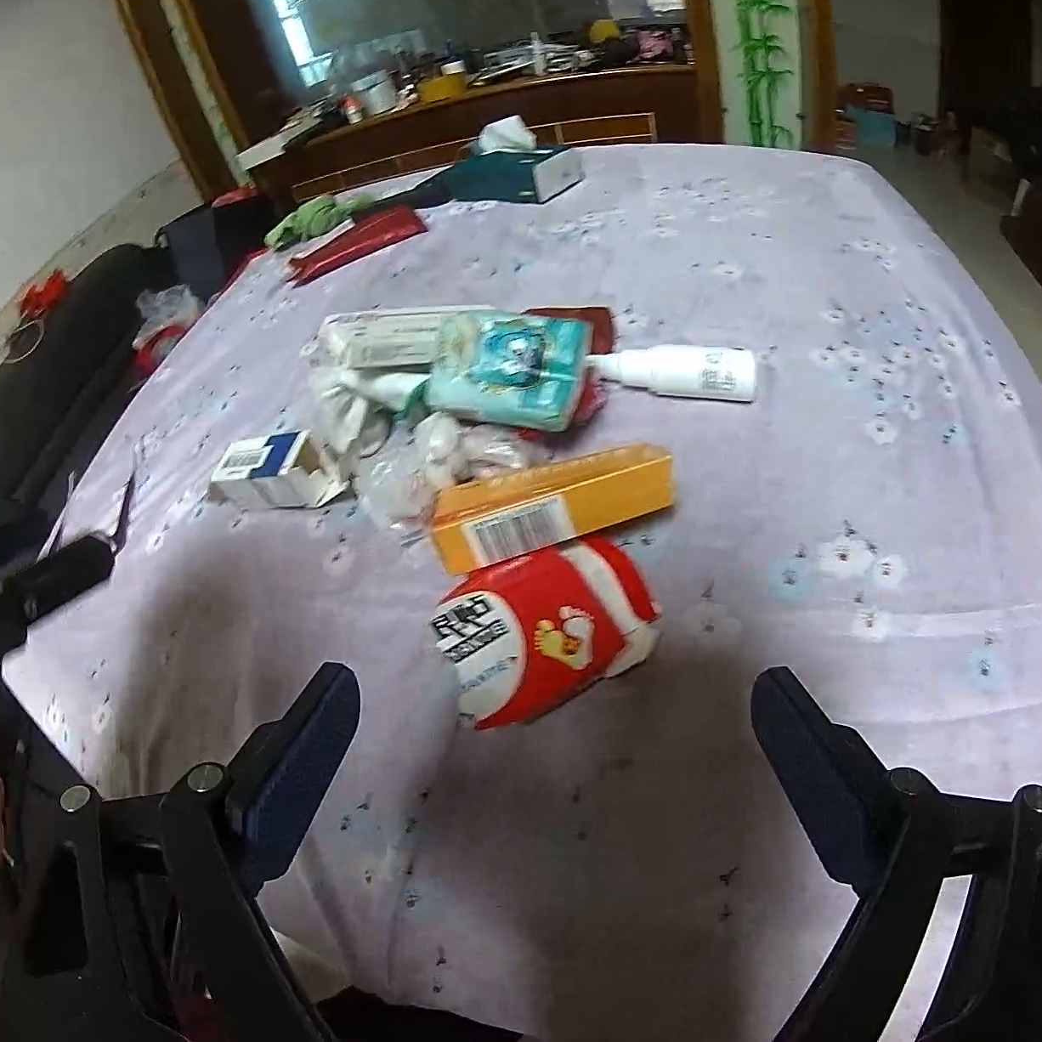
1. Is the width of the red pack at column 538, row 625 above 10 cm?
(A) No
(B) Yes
A
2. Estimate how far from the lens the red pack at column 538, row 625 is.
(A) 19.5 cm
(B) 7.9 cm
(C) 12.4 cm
A
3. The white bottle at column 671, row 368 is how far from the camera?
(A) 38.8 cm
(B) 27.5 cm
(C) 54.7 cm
B
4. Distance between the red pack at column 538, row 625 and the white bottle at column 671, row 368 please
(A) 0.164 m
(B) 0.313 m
A
